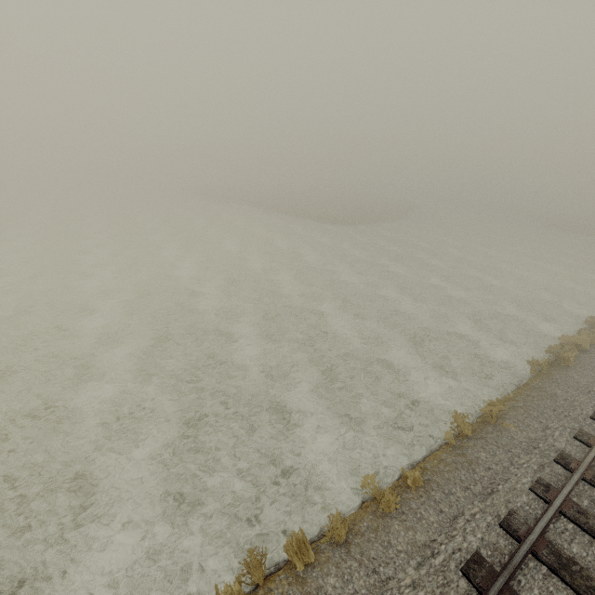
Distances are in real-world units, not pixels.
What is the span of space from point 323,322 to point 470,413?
7354 millimetres

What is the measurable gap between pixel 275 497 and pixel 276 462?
91cm

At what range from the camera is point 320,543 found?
6.02 meters

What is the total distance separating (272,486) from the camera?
7.35 meters

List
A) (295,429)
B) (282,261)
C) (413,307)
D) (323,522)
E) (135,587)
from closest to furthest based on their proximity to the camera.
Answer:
(135,587) → (323,522) → (295,429) → (413,307) → (282,261)

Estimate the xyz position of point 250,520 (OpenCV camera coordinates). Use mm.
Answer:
(-1049, 4973, 6645)

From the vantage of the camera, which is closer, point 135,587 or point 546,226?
point 135,587

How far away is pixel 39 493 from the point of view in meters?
6.97

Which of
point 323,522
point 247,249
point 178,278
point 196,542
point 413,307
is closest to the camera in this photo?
point 196,542

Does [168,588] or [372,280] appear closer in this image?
[168,588]

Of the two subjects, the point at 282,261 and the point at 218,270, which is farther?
the point at 282,261

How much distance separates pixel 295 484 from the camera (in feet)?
24.3

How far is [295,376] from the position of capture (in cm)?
1120

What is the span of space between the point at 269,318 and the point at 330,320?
3161mm

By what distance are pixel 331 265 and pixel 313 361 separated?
12.8 m

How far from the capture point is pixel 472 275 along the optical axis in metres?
23.9

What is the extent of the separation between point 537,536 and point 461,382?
622 cm

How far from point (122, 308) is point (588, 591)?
1795 cm

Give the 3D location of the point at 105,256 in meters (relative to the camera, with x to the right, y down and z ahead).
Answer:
(-14.60, -3.15, 22.62)
